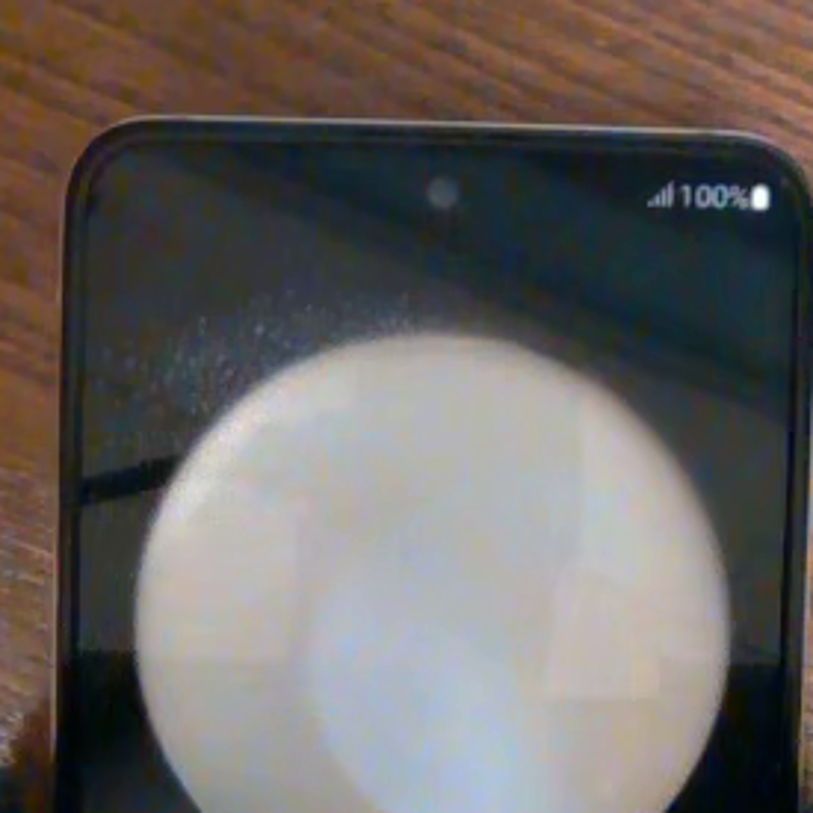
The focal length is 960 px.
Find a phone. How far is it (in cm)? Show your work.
Location: (512, 288)
Edge pixels: (61, 568), (802, 582)
Size in the image = sqrt((802 - 61)^2 + (582 - 568)^2) = 741 px
True size: about 6.8 cm
Depth = focal length * true size / size in the image = 960 * 6.8 / 741 = 8.8 cm
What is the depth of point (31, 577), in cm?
10.0
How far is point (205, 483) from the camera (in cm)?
8.5
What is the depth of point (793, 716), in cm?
8.9
